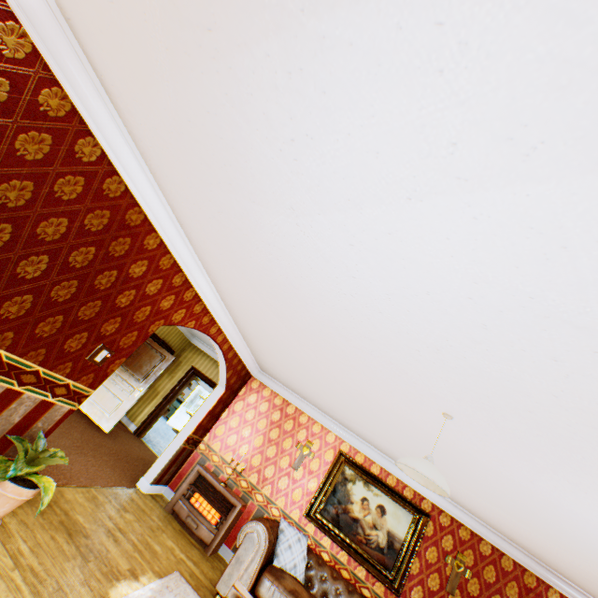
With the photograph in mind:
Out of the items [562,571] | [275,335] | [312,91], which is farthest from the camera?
[562,571]

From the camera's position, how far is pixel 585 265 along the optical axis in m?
1.19

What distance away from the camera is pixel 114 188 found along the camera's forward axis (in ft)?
9.13

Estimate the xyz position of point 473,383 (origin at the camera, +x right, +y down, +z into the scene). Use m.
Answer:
(1.33, 0.65, 2.29)

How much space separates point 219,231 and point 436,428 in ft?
10.5

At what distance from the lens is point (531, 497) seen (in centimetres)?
328

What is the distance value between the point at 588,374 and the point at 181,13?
2.72m

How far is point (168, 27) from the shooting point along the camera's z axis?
4.98ft

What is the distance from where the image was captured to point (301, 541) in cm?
518

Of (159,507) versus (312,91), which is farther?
(159,507)

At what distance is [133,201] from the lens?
2.99 meters

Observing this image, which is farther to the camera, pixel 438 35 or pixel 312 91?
pixel 312 91

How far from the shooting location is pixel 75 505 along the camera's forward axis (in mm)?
3859

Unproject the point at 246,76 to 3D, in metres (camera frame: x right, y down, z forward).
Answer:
(-0.26, -1.09, 1.46)

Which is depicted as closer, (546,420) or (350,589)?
(546,420)

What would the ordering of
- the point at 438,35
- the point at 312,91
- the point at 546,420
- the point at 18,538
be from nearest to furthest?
the point at 438,35
the point at 312,91
the point at 546,420
the point at 18,538

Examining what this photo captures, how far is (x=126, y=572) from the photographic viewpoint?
345 centimetres

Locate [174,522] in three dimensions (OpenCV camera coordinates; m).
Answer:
(-2.27, 4.06, 5.43)

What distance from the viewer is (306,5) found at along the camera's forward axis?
1.09m

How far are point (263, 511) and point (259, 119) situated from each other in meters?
6.75

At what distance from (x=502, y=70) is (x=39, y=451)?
448cm

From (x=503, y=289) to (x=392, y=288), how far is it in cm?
64

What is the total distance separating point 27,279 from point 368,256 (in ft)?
9.23
